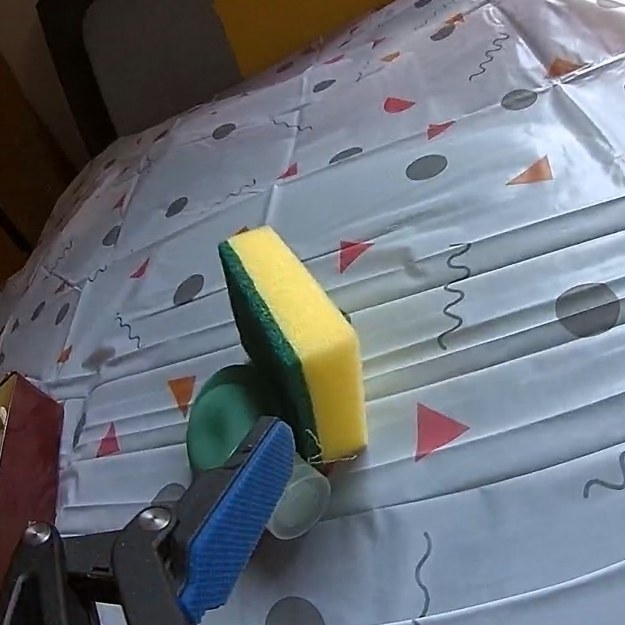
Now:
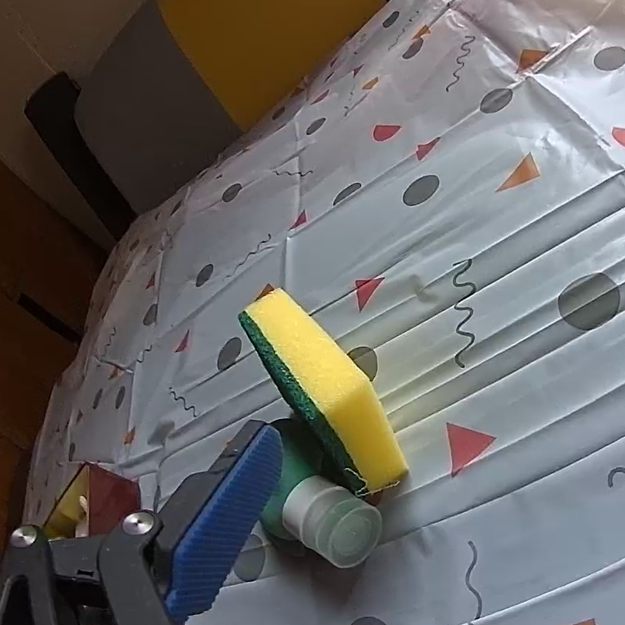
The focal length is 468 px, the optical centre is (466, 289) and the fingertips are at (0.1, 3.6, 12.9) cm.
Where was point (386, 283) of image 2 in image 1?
[374, 250]
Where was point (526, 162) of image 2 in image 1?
[540, 163]
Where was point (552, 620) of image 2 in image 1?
out of view
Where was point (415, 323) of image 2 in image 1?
[398, 296]
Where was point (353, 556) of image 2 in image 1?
[294, 528]
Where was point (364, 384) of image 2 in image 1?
[351, 340]
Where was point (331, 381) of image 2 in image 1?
[314, 330]
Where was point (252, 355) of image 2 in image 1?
[216, 294]
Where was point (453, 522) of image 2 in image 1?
[411, 509]
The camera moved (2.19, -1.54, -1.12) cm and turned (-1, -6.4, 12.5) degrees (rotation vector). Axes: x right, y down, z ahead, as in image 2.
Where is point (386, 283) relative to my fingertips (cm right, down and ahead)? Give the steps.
In image 1: (374, 250)
Lens distortion: small
Corrected for the turn = (374, 250) rotated by (1, 6.4, -12.5) degrees = (420, 257)
Parallax in x = 420 − 386 = 34 px
Pixels from centre = 420 − 466 = -46 px
Depth = (focal length × move right − pixels from centre × move ahead) ÷ parallax = (468 × 2.19 − (-46) × (-1.12)) ÷ 34 = (1024.92 − 51.52) ÷ 34 = 973.4 ÷ 34 = 28.6 cm
Right of the camera = (x − centre x) × depth ÷ focal length = (386 − 466) × 28.6 ÷ 468 = -4.9 cm
Down from the camera = (y − centre y) × depth ÷ focal length = (283 − 289) × 28.6 ÷ 468 = -0.4 cm
Offset = (right, down, depth) − fingertips = (-4.9, -0.4, 28.6) − (0.1, 3.6, 12.9) = (-5.0, -4.0, 15.7) cm
Is that point where the fingertips would close? no
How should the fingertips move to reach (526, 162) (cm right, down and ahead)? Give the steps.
In image 1: (540, 163)
Lens distortion: small
Corrected for the turn = (540, 163) rotated by (1, 6.4, -12.5) degrees = (564, 132)
Parallax in x = 564 − 526 = 38 px
Pixels from centre = 564 − 466 = 98 px
Depth = (focal length × move right − pixels from centre × move ahead) ÷ parallax = (468 × 2.19 − 98 × (-1.12)) ÷ 38 = (1024.92 − (-109.76)) ÷ 38 = 1134.68 ÷ 38 = 29.9 cm
Right of the camera ≈ 3.9 cm
Down from the camera ≈ -8.4 cm
Offset = (right, down, depth) − fingertips = (3.9, -8.4, 29.9) − (0.1, 3.6, 12.9) = (3.8, -12.0, 17.0) cm
Is that point where the fingertips would close? no
